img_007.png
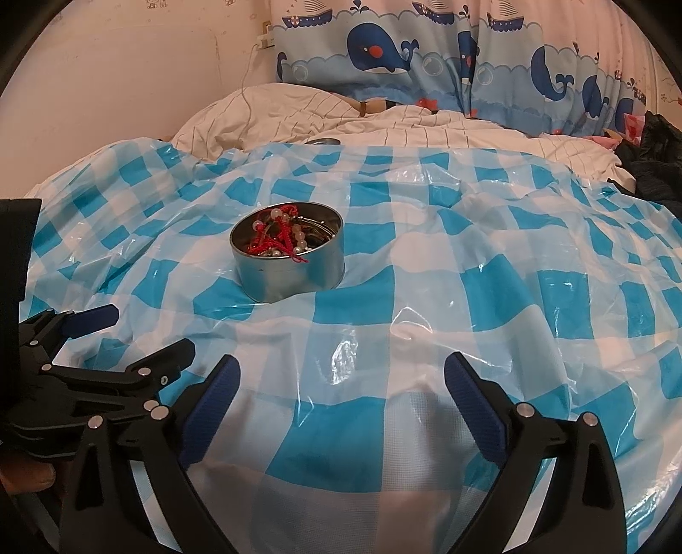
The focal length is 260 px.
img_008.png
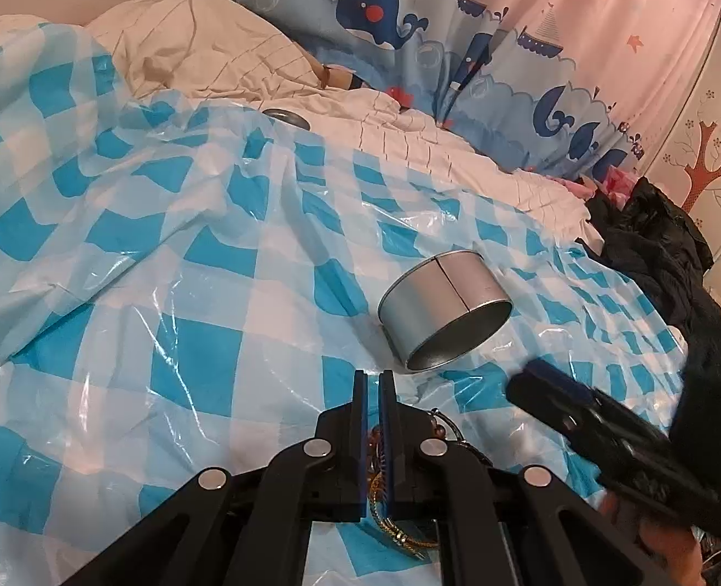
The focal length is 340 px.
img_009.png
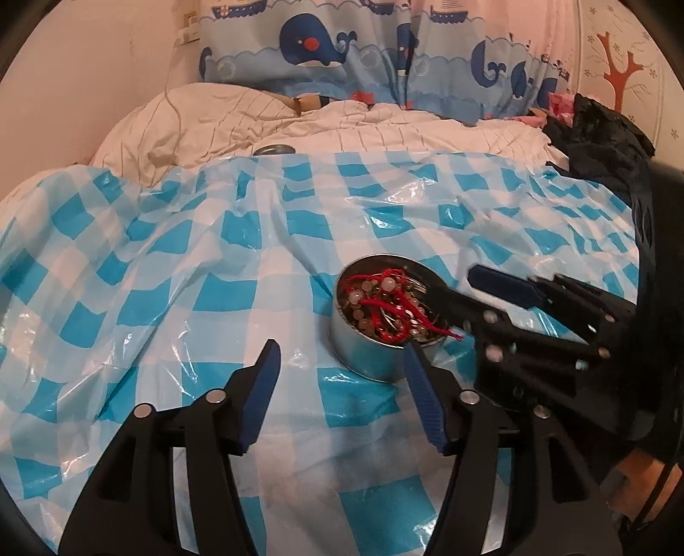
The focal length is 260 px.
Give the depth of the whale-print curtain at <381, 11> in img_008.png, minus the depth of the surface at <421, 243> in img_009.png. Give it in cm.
41.0 cm
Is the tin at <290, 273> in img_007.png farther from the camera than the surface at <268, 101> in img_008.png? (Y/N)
N
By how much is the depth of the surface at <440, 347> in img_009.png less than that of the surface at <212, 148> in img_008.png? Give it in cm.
14.7 cm
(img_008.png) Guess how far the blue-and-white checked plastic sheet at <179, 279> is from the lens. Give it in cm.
around 20.6 cm
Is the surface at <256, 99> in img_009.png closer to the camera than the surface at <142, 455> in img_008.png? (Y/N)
N
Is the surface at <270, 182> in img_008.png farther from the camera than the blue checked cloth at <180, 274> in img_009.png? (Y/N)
Y
